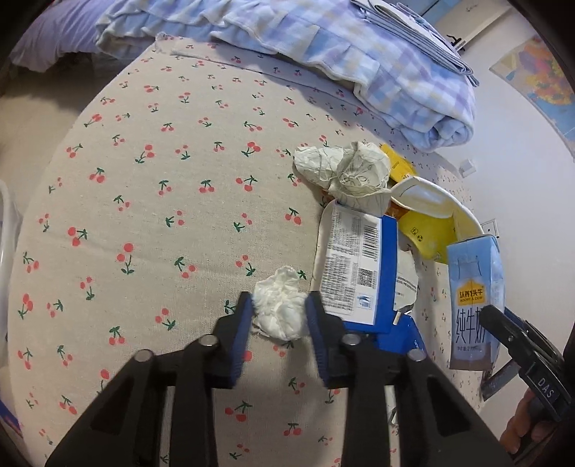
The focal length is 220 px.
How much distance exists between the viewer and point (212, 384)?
6.4 centimetres

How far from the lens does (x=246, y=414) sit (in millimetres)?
103

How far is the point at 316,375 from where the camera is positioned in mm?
130

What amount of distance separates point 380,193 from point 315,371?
12.7 centimetres

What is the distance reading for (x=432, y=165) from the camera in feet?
1.16

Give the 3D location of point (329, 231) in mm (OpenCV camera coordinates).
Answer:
(32, -7, 148)

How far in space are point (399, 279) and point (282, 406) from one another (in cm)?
13.8

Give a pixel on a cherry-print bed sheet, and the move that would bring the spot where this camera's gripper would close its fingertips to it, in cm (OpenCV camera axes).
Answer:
(151, 200), offset (-8.4, -6.1, -0.8)

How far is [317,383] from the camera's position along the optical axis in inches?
5.06

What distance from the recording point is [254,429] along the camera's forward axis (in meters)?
0.10

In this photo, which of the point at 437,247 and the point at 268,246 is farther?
the point at 437,247

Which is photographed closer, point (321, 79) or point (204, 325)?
point (204, 325)

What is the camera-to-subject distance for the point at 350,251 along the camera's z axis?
14.1cm

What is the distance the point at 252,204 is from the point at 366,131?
0.22 metres

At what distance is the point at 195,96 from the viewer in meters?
0.17

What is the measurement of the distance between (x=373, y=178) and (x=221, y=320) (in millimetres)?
124

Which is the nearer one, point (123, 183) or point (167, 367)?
point (167, 367)

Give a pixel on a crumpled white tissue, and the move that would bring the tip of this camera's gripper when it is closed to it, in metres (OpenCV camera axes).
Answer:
(278, 314), offset (-0.001, 0.006, -0.010)

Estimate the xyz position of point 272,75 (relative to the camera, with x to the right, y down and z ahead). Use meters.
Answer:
(-0.011, -0.214, 0.224)
